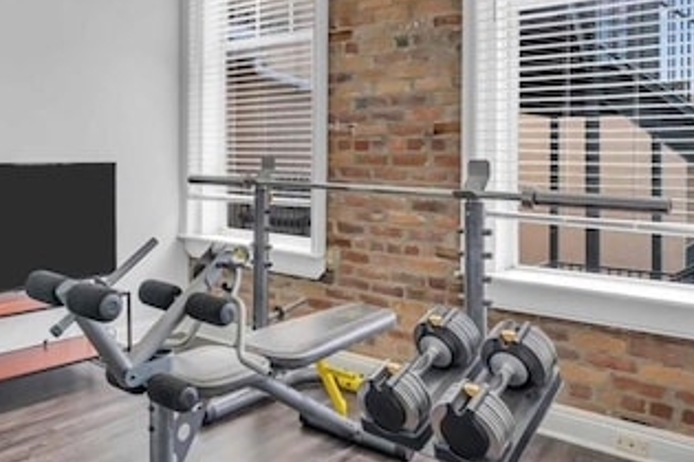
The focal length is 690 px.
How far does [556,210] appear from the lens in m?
3.17

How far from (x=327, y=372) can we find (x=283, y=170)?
140cm

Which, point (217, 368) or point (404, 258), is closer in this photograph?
point (217, 368)

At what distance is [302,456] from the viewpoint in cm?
288

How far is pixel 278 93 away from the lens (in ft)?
13.3

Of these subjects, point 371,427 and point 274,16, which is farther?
point 274,16

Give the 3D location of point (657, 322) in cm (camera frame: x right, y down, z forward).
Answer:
(115, 33, 280)

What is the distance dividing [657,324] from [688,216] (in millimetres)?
428

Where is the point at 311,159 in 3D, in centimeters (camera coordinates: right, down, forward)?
(-21, -41, 390)

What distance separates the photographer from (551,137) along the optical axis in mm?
3092

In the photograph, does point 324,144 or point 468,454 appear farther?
point 324,144

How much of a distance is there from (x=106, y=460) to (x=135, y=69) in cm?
235

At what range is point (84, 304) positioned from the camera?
1851mm

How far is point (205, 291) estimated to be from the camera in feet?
6.47

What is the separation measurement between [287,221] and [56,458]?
1.87 meters

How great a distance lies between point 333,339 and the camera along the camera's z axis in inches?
102

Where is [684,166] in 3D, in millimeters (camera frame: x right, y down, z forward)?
(1273, -261, 2784)

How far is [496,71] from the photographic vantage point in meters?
3.15

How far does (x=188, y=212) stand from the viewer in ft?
14.8

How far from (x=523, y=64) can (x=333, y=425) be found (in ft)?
5.78

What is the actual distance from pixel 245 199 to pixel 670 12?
2488 millimetres

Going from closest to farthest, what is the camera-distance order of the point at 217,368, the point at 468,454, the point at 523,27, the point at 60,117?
the point at 468,454, the point at 217,368, the point at 523,27, the point at 60,117

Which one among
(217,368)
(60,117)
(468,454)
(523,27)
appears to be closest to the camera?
(468,454)
